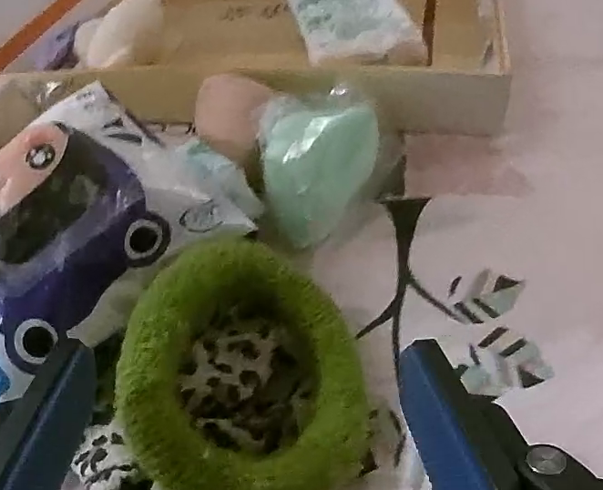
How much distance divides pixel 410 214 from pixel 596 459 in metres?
0.115

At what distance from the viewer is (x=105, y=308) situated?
148 mm

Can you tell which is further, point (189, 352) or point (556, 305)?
point (556, 305)

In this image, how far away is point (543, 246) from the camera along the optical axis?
0.634ft

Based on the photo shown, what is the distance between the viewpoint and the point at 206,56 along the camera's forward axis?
0.308 meters

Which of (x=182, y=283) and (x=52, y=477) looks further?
(x=182, y=283)

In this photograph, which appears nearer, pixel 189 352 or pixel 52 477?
pixel 52 477

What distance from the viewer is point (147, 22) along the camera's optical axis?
0.274 m

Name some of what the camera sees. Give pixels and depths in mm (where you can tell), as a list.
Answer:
- green knit ring [244,379]
- mint-green pouch [322,160]: 192 mm

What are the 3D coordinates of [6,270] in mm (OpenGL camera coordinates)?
(-80, -8, -138)

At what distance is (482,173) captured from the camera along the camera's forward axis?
22.3 centimetres

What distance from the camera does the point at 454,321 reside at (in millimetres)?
178

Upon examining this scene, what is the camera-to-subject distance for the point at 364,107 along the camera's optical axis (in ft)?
0.667

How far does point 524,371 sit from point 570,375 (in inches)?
0.60

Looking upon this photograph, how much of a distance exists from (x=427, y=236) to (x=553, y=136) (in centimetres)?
8.6

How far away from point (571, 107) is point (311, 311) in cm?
17.6

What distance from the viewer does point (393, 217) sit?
0.702 ft

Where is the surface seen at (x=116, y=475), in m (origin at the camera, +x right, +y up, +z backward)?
(-0.046, -0.059, -0.129)
